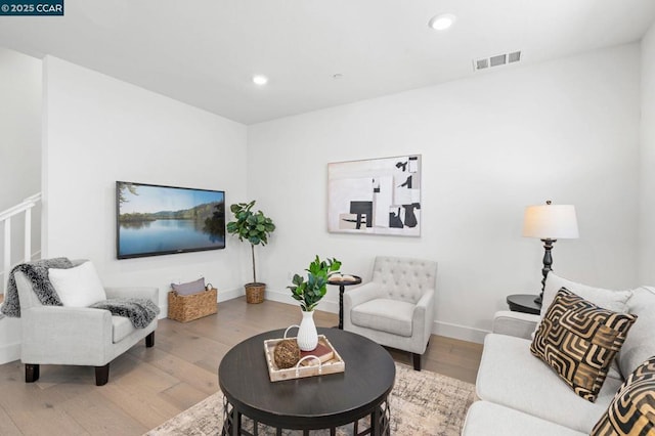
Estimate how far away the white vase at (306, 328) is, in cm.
177.8
